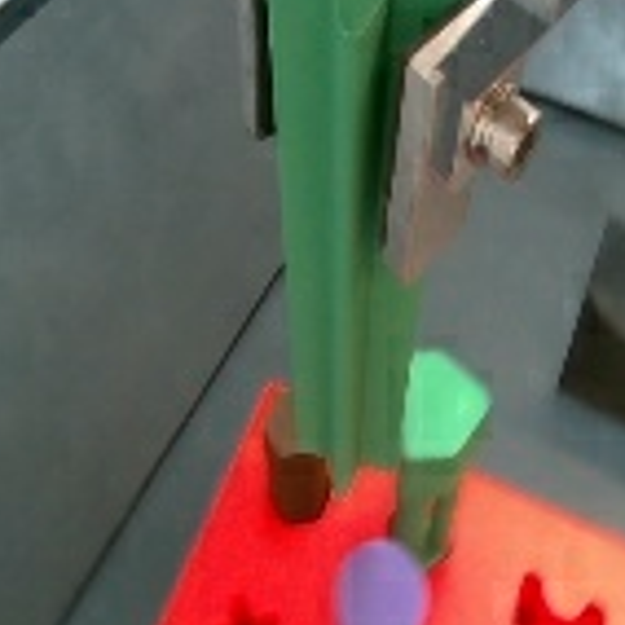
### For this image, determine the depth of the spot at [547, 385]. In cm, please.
47.4 cm

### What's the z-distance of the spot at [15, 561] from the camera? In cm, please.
38.3 cm

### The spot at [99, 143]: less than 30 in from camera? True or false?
true

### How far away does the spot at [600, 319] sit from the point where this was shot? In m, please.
0.420 m

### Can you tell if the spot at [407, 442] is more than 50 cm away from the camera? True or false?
false

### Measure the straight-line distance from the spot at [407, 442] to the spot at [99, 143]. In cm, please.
26.7 cm

